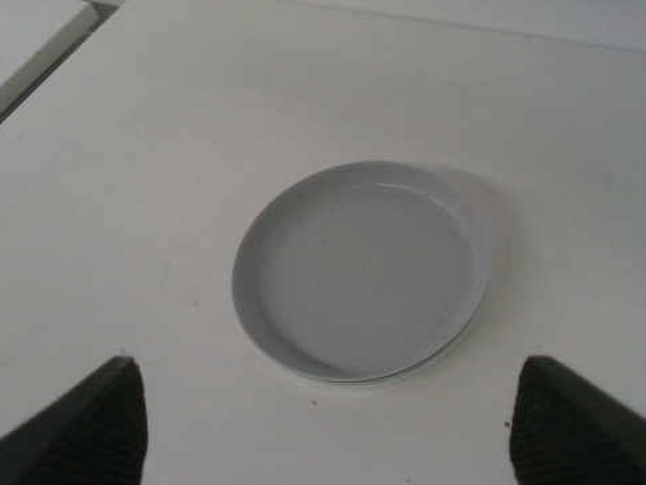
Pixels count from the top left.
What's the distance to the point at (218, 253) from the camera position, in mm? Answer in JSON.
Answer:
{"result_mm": 503}
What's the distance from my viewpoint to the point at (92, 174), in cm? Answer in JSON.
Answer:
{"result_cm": 59.6}
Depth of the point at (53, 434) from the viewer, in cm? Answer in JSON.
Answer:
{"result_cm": 8.4}
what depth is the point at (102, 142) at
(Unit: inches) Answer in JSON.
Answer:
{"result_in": 24.4}
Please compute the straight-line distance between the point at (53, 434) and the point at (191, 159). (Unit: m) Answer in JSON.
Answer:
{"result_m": 0.509}
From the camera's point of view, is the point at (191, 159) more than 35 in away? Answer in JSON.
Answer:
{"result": false}
